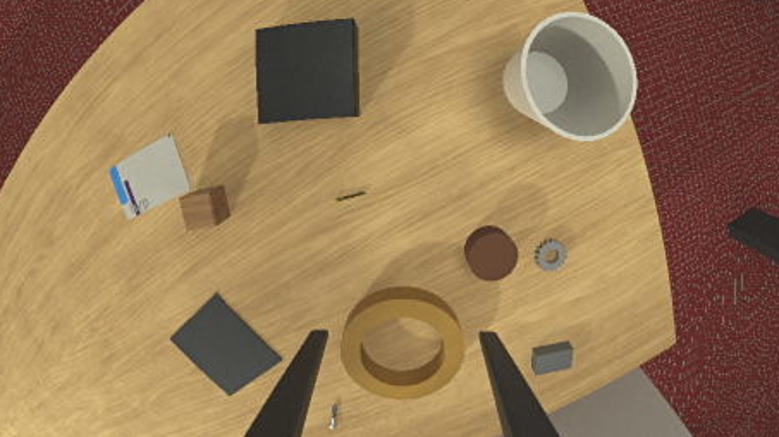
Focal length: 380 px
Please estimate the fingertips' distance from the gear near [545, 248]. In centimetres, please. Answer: 20.6 cm
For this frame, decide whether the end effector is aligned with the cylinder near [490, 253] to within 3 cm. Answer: No
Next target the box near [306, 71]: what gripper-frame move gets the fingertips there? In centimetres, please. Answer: Left: 6.6 cm, up: 11.4 cm and forward: 13.7 cm
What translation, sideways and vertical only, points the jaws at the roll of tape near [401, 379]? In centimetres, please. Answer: Left: 0.3 cm and down: 15.7 cm
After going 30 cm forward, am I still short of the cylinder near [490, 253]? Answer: No
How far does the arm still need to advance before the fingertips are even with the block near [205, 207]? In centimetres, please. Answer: 13.5 cm
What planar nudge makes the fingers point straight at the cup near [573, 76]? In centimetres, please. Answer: Right: 13.0 cm and up: 11.9 cm
